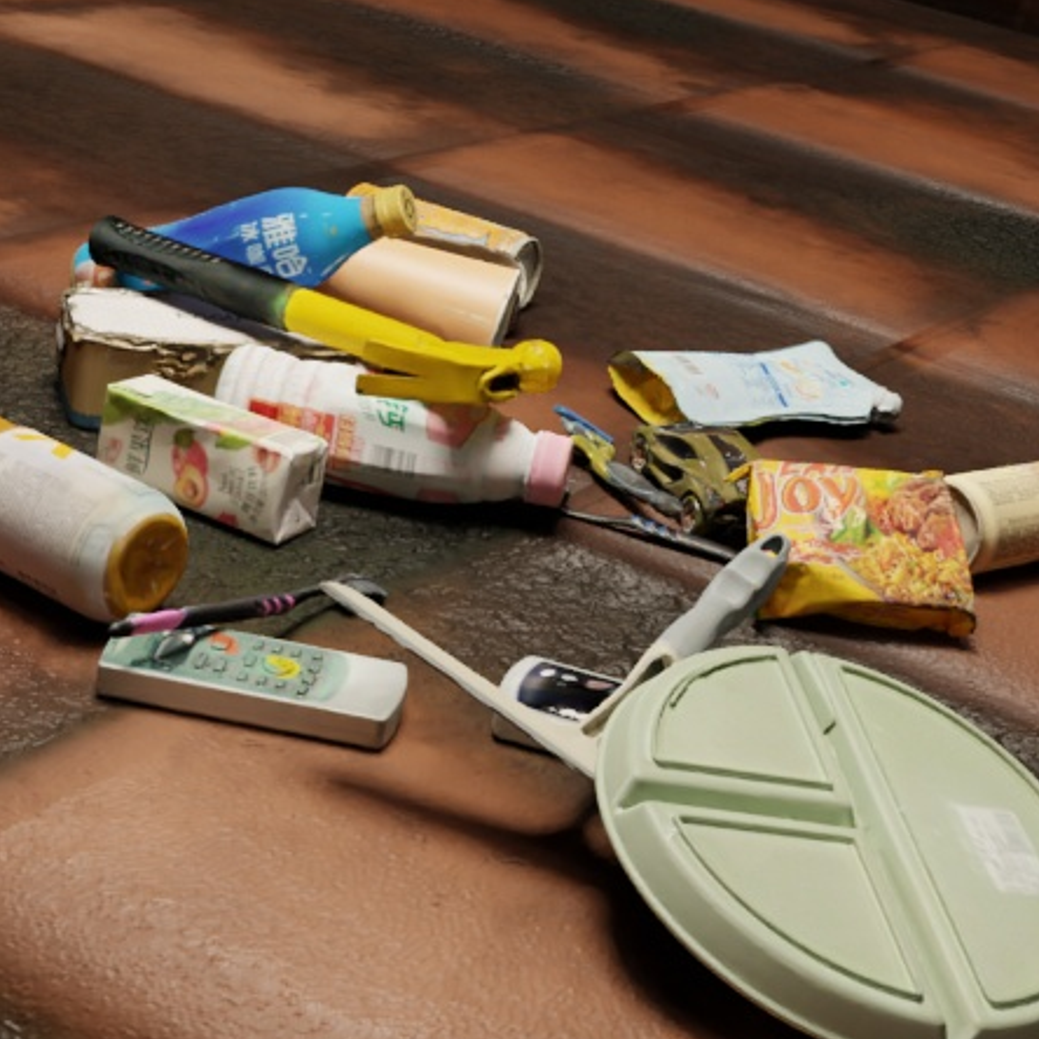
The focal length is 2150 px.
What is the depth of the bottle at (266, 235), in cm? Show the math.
Opposite edges: (148, 231), (416, 222)
Actual size ≈ 16.5 cm
Apparent size = √((416 - 148)² + (231 - 222)²) = 268 px
Distance from the camera = focal length × actual size / apparent size = 2150 × 16.5 / 268 = 132.4 cm
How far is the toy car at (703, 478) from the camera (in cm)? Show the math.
Opposite edges: (632, 454), (759, 455)
Actual size ≈ 7.5 cm
Apparent size = √((759 - 632)² + (455 - 454)²) = 127 px
Distance from the camera = focal length × actual size / apparent size = 2150 × 7.5 / 127 = 127.0 cm
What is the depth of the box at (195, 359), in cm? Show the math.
Opposite edges: (74, 425), (340, 355)
Actual size ≈ 16.3 cm
Apparent size = √((340 - 74)² + (425 - 355)²) = 275 px
Distance from the camera = focal length × actual size / apparent size = 2150 × 16.3 / 275 = 127.4 cm
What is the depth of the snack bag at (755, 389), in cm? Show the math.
Opposite edges: (613, 391), (884, 387)
Actual size ≈ 18.0 cm
Apparent size = √((884 - 613)² + (391 - 387)²) = 271 px
Distance from the camera = focal length × actual size / apparent size = 2150 × 18.0 / 271 = 142.8 cm
